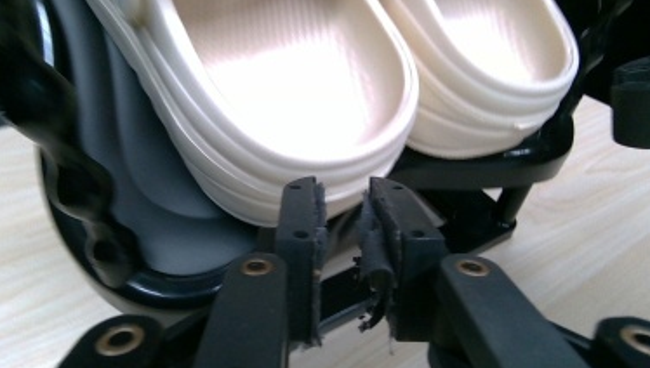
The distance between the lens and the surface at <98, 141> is 16 centimetres.
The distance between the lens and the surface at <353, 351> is 23 centimetres.
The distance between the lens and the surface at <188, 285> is 13 centimetres.
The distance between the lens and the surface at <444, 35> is 15 centimetres.
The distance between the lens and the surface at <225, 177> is 13 centimetres.
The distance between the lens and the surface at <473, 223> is 29 centimetres.
